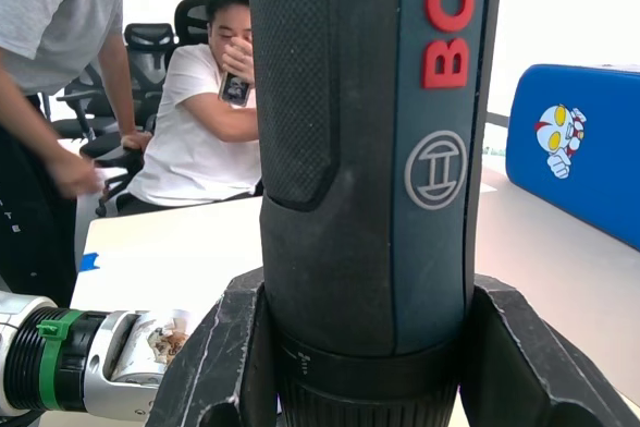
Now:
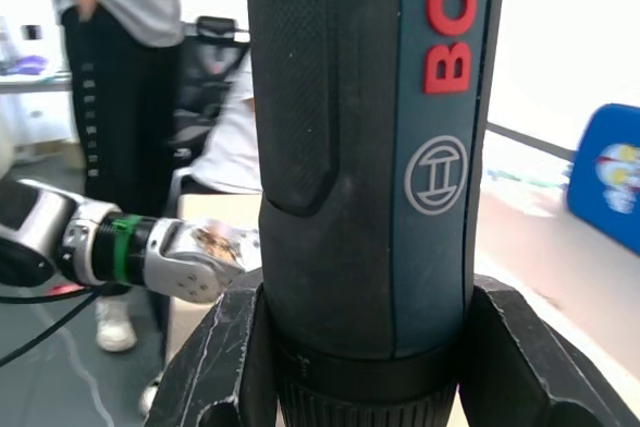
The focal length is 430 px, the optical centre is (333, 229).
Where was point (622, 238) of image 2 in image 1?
[564, 204]
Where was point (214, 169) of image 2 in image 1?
[154, 183]
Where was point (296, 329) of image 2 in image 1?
on the gripper
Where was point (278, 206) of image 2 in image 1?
on the gripper
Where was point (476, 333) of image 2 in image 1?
on the gripper
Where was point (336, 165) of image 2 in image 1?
on the gripper
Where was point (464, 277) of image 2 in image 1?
on the gripper
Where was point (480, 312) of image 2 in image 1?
on the gripper
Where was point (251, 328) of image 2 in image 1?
on the gripper
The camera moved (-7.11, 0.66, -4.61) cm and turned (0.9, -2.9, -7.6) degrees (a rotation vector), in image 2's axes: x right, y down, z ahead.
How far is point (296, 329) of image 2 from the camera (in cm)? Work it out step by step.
In image 1: it moves with the camera, so can't triangulate
Depth by eye ≈ 7.1 cm
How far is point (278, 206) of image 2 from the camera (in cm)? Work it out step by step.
In image 1: it moves with the camera, so can't triangulate
Depth by eye ≈ 6.5 cm
